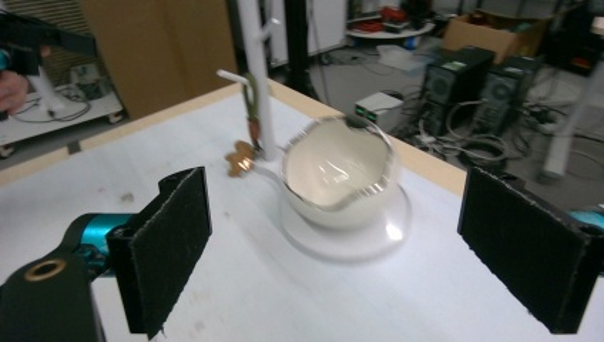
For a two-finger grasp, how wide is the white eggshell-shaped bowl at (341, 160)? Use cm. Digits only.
12.5
